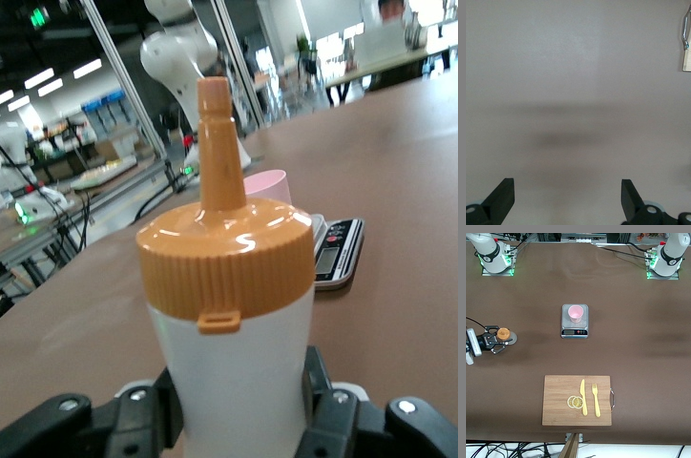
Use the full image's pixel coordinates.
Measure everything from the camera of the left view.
what is distance of the squeeze bottle seen at x=230, y=323 to the camera
=> 8.4 cm
In the image seen by the wrist camera, must the arm shift upward or downward to aim at the squeeze bottle seen at x=230, y=323?
=> Up
